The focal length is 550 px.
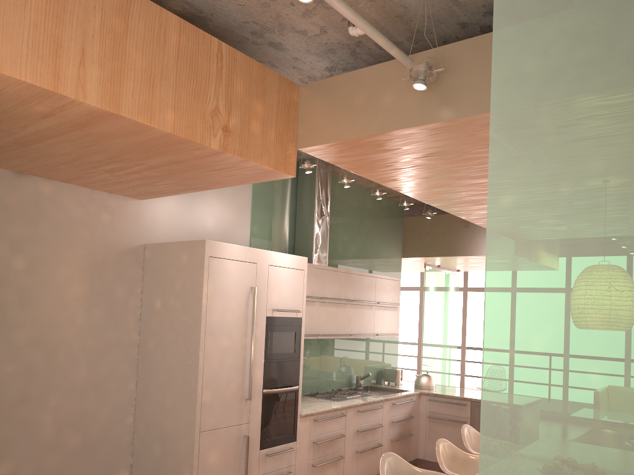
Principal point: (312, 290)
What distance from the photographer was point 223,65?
2886 mm

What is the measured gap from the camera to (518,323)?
4.83 ft

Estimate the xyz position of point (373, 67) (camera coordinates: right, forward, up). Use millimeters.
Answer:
(338, 3072, 1257)

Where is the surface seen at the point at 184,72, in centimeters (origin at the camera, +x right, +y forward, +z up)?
(-63, 268, 107)

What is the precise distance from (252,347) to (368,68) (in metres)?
2.20

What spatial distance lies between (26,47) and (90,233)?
204 cm

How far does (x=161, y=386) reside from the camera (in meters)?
4.12

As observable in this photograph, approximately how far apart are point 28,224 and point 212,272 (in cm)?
124

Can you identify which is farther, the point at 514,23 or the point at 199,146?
the point at 199,146

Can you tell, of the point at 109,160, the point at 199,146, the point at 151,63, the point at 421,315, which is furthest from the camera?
the point at 421,315

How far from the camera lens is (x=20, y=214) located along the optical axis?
3597 millimetres

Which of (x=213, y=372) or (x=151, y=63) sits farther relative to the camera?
(x=213, y=372)

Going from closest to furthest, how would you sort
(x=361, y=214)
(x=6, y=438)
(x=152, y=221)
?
(x=6, y=438)
(x=152, y=221)
(x=361, y=214)

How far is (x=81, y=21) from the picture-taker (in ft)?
7.41

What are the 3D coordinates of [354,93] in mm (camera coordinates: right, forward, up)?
(239, 3138, 1131)

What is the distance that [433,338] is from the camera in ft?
28.2

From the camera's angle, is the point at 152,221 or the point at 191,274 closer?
the point at 191,274

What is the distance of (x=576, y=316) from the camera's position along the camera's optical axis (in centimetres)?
138

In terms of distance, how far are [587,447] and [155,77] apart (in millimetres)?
2310

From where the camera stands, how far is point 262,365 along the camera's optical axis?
4.40 m

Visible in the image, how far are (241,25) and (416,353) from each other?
10.0 metres

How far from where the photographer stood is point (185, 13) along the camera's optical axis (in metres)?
3.00

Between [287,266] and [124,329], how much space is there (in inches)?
55.2
